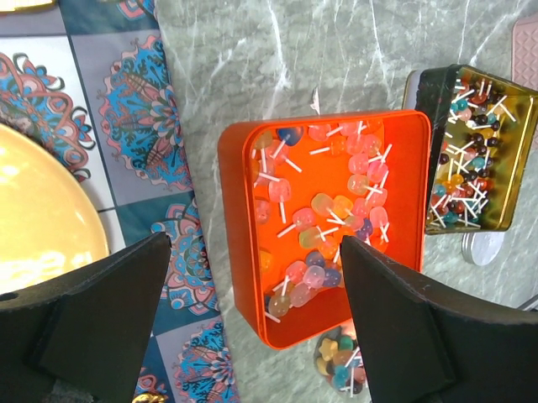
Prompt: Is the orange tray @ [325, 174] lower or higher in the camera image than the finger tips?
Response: higher

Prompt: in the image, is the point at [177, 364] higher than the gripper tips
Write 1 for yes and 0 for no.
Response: 0

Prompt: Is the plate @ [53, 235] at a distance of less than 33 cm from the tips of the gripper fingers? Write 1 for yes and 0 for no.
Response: 1

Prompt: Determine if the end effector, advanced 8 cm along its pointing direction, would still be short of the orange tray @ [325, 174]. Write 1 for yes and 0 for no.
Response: 1

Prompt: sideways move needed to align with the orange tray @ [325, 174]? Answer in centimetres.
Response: right: 6.0 cm

